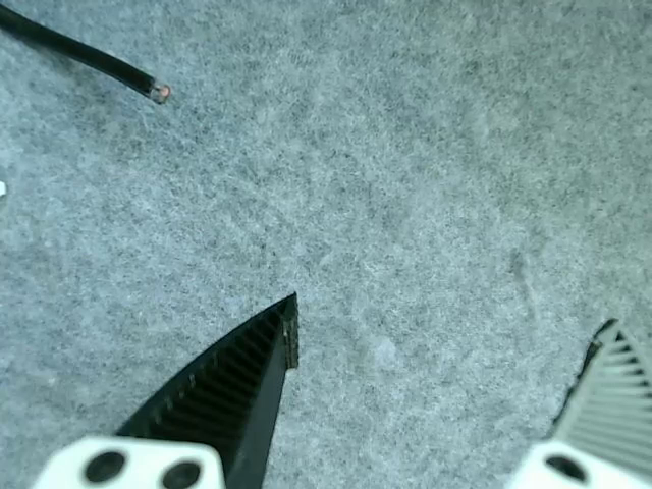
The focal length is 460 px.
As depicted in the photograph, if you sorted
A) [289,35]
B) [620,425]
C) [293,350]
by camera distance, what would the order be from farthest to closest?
[289,35]
[293,350]
[620,425]

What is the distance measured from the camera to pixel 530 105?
6.62 inches

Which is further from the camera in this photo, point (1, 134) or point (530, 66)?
point (530, 66)

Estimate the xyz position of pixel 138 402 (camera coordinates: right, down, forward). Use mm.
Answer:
(-67, 56, 164)

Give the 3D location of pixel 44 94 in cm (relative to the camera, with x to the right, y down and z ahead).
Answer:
(-8.5, -4.5, 13.9)

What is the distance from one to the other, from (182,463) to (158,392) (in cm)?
2.1

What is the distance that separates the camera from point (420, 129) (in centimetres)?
16.2

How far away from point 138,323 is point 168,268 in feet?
0.072

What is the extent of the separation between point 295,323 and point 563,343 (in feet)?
0.426

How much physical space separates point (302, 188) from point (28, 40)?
0.303ft

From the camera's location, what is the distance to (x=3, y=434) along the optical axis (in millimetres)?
158

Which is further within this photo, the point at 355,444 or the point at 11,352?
the point at 355,444

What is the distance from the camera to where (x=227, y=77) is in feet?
0.483

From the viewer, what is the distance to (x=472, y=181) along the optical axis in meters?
0.170

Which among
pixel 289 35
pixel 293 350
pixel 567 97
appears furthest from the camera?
pixel 567 97

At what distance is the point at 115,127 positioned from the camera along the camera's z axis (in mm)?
144

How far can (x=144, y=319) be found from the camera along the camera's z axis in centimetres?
15.8

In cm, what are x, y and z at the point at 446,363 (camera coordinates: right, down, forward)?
(4.9, 4.7, 18.6)

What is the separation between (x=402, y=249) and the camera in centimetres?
17.1

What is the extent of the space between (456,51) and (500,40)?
17mm

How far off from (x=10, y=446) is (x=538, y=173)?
0.214 metres

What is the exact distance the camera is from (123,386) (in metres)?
0.162

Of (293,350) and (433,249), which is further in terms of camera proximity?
(433,249)
